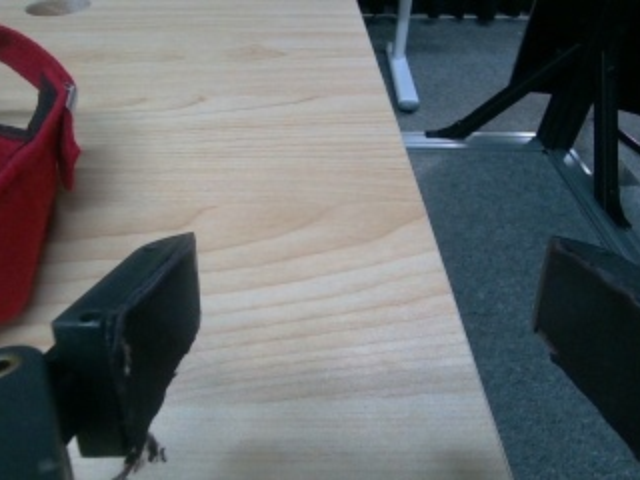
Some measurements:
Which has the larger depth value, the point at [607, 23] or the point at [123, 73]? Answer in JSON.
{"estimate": "point at [607, 23]"}

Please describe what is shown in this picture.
The picture shows a light wooden tabletop with a red fabric item resembling a cap at the left, two dark gripper jaws in the foreground, and a grey carpeted floor with a white leg and a black frame beyond the table's edge.

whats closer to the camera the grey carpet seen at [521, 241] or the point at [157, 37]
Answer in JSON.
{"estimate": "point at [157, 37]"}

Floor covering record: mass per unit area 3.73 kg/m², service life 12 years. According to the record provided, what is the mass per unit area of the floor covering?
3.73 kg/m²

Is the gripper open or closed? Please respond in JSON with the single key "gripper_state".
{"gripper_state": "open"}

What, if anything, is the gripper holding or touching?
Nothing.

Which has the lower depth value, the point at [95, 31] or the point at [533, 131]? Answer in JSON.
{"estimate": "point at [95, 31]"}

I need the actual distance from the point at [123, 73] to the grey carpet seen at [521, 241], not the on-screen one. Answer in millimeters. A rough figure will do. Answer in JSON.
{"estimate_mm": 975}

